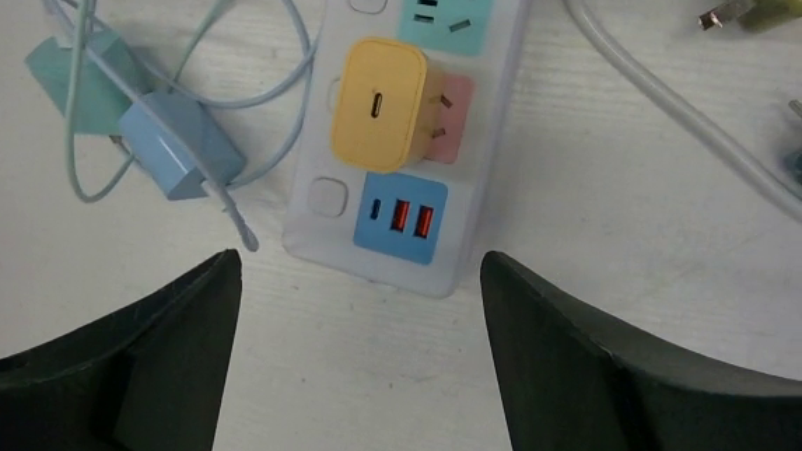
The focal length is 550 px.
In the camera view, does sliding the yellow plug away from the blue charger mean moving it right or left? right
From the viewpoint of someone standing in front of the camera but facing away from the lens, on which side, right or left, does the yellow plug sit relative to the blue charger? right
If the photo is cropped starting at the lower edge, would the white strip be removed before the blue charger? no
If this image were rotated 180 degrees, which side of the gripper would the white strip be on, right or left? left
